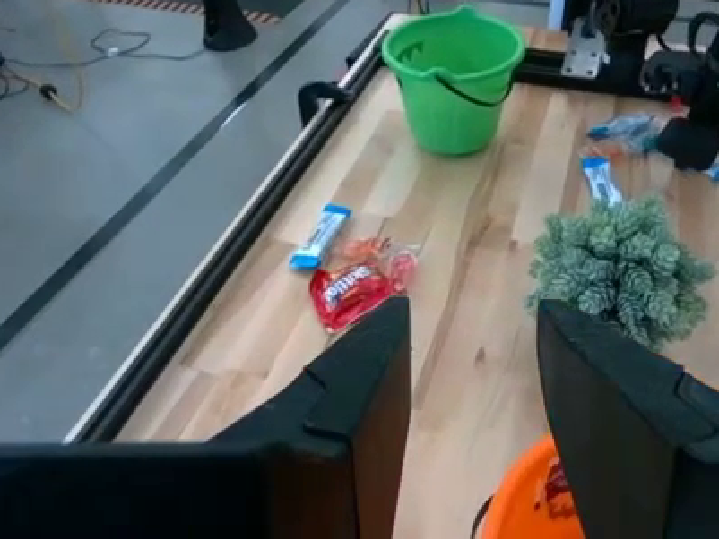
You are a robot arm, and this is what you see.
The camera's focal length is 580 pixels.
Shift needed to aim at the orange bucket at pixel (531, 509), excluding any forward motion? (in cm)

5.4 cm right and 22.5 cm down

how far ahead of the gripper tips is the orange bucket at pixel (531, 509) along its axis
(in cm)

17.1 cm

